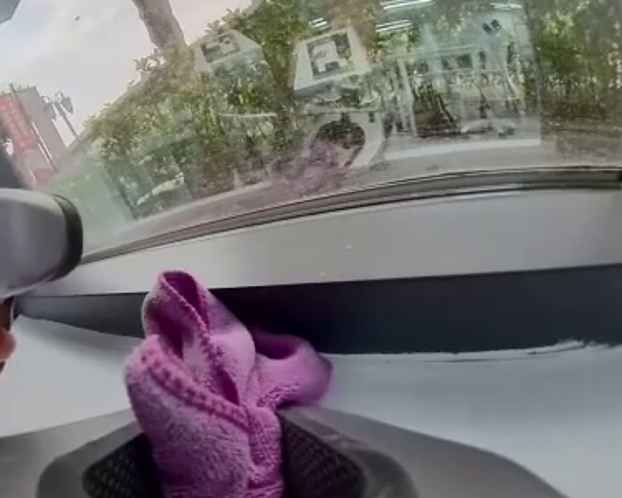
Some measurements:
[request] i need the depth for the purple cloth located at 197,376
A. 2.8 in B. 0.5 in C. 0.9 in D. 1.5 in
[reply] A
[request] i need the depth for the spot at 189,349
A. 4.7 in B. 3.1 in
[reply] B
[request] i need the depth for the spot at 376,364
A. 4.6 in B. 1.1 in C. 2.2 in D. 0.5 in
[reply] A
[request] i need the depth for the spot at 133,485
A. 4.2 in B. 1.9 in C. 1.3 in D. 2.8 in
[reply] B
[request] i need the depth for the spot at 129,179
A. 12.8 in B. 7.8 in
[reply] B
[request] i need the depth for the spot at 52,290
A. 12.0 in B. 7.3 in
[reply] B
